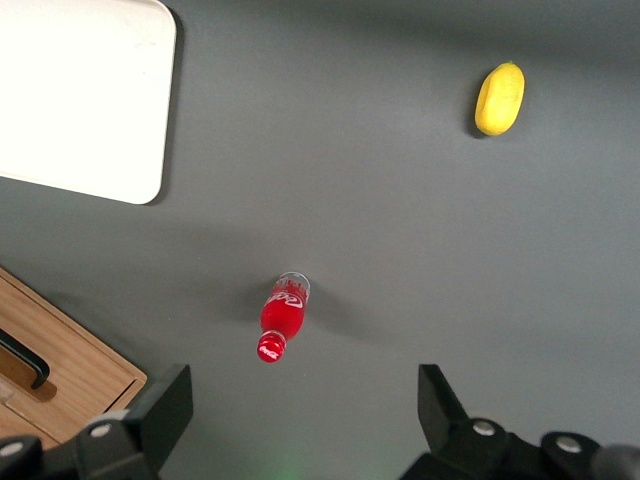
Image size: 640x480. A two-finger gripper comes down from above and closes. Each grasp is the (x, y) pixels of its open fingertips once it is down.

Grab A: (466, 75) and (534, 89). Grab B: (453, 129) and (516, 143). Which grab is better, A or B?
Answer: A

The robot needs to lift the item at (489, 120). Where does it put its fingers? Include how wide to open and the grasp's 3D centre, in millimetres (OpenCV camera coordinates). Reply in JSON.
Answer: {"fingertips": [[468, 94], [522, 105]], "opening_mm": 72, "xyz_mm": [221, -182, 495]}

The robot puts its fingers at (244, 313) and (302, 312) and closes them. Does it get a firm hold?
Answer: No

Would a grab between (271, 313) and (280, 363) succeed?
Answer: Yes

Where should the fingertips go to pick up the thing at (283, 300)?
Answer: [[249, 331], [300, 336]]

